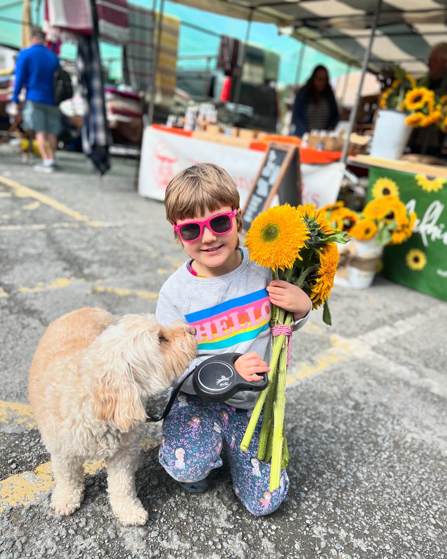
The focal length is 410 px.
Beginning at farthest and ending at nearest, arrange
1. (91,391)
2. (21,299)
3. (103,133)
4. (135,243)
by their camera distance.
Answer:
1. (103,133)
2. (135,243)
3. (21,299)
4. (91,391)

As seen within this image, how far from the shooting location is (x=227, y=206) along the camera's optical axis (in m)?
1.71

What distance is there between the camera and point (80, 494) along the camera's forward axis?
71.7 inches

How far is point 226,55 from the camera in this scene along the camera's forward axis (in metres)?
11.9

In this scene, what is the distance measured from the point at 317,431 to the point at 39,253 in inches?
137

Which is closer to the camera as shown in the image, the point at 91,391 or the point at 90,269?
the point at 91,391

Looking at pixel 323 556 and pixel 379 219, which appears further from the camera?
pixel 379 219

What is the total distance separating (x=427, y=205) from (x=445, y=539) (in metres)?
3.67

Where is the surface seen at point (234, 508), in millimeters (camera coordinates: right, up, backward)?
(54, -1087, -1932)

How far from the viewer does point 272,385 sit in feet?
5.69

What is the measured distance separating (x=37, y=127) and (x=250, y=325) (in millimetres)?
8005

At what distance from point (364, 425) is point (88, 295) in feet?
8.34

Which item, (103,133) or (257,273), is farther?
(103,133)

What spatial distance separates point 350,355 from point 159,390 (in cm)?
226

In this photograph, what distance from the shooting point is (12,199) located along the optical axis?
6.20 meters

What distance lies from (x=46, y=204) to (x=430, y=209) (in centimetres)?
532

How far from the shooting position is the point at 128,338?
154 cm

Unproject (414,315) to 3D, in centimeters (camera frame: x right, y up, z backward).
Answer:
(204, -38, -434)

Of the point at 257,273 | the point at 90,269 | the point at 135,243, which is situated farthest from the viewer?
the point at 135,243

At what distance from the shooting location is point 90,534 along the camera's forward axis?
1.72 m

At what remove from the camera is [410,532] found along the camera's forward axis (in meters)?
1.94

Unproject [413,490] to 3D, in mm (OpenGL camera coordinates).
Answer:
(1021, -1131, -2189)

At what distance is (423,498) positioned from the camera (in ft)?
7.04
